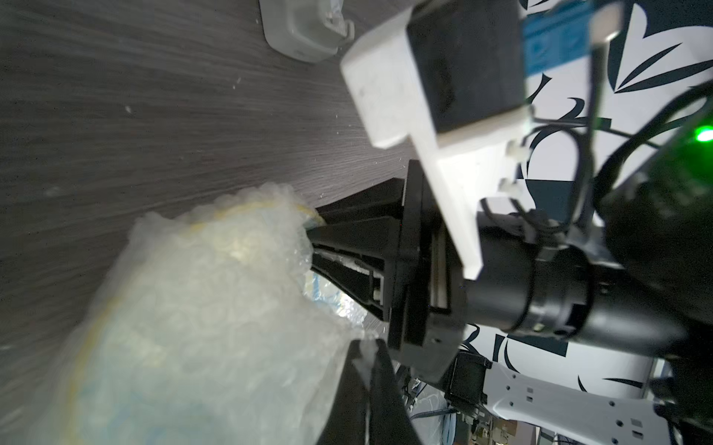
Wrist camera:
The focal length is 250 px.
Which is further off, the spot at pixel column 629, row 40 or the spot at pixel column 559, row 369?
Checking the spot at pixel column 629, row 40 against the spot at pixel column 559, row 369, the farther from the camera turns out to be the spot at pixel column 559, row 369.

Which is farther out, the spot at pixel column 135, row 88 or the spot at pixel column 283, row 46?
Of the spot at pixel column 135, row 88 and the spot at pixel column 283, row 46, the more remote from the camera is the spot at pixel column 283, row 46.

In three-dimensional space, how far apart are the spot at pixel column 559, row 369 and the spot at pixel column 629, row 40 in metres?
The straight-line distance between the spot at pixel column 559, row 369 and the spot at pixel column 629, row 40 is 0.708 m.

Need the camera-distance difference: the spot at pixel column 193, row 52 minus the spot at pixel column 99, row 188. Answer in metres.
From the camera, the spot at pixel column 193, row 52 is more distant than the spot at pixel column 99, row 188 by 0.024 m.

how about the spot at pixel column 326, row 262, is it farther than 0.1 m from the camera
(yes/no)
yes

Tell me the distance between the spot at pixel column 99, row 188 and the spot at pixel column 326, row 262. Answer in metres.
Taking depth into account, the spot at pixel column 99, row 188 and the spot at pixel column 326, row 262 are 0.109 m apart.

